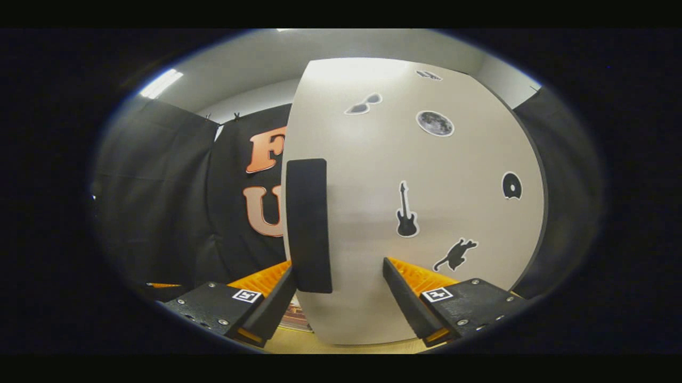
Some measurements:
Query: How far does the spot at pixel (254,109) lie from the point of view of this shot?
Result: ~78.0cm.
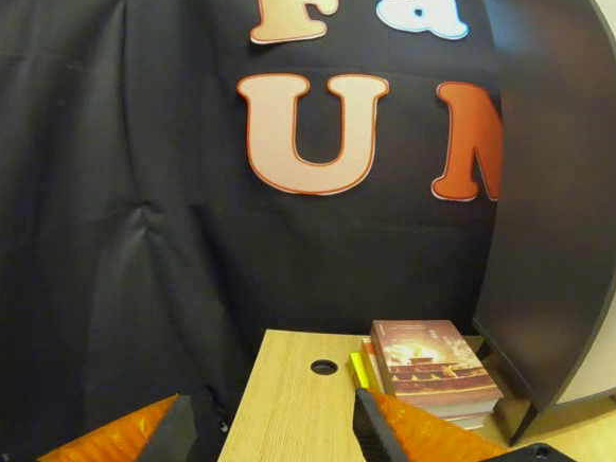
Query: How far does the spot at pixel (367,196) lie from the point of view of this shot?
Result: ~78.6cm.
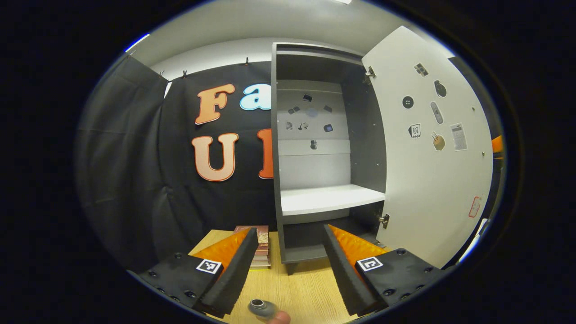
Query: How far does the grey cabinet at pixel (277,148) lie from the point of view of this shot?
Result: ~34.9cm.
